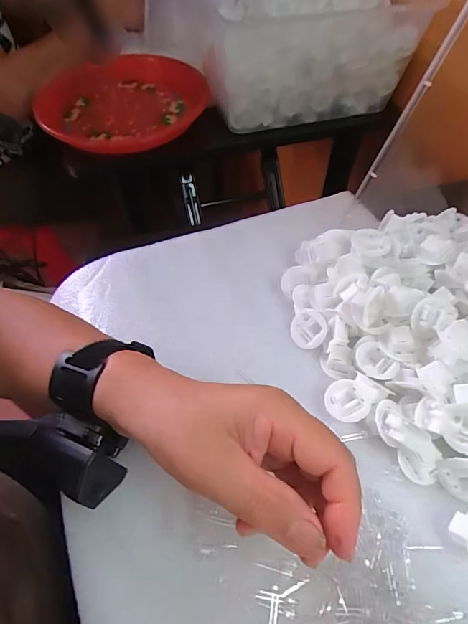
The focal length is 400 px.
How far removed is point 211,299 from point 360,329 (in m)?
0.140

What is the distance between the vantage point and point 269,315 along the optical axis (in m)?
0.368

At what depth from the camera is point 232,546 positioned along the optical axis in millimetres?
251

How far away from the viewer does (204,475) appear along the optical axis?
0.613 feet

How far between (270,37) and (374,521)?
0.522 meters

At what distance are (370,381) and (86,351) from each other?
20.5 cm

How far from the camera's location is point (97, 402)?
0.783 feet

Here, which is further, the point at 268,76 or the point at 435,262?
the point at 268,76

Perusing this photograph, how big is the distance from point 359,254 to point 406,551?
220 mm

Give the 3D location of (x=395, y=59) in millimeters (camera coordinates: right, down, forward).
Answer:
(213, -334, 531)

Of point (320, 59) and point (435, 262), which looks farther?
point (320, 59)

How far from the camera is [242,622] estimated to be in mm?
232

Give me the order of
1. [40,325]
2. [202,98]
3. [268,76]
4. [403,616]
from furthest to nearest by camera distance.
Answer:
[202,98]
[268,76]
[40,325]
[403,616]

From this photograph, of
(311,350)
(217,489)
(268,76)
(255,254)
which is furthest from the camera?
(268,76)

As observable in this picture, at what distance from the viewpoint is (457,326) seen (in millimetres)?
283

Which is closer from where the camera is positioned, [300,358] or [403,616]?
[403,616]

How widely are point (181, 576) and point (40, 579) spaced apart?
0.137 metres

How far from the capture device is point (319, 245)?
1.202 ft

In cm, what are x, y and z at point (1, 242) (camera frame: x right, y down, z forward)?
(-48.1, -14.3, 83.1)

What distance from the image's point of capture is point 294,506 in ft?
0.594

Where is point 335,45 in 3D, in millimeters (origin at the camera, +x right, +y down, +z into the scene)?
(124, -325, 490)

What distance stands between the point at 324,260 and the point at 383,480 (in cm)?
18.4

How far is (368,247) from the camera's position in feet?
1.148
